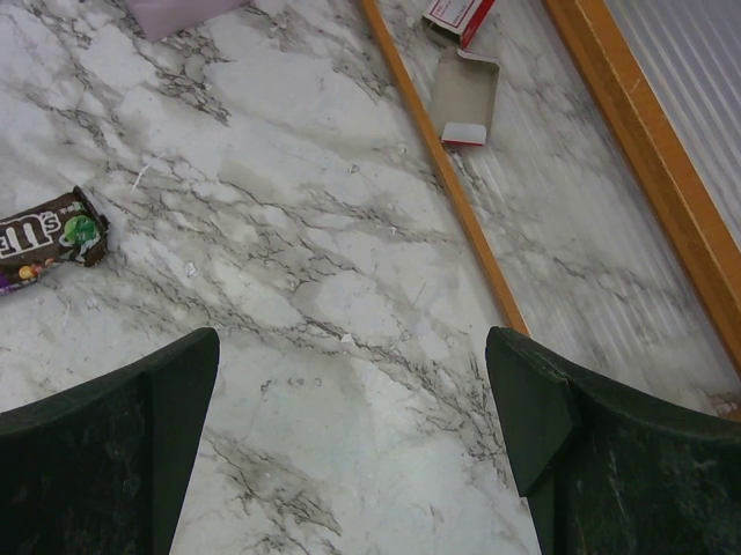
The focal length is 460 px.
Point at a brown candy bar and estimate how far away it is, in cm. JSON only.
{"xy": [63, 230], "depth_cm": 29.3}
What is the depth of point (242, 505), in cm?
29.9
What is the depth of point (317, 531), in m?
0.302
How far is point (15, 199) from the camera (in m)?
0.316
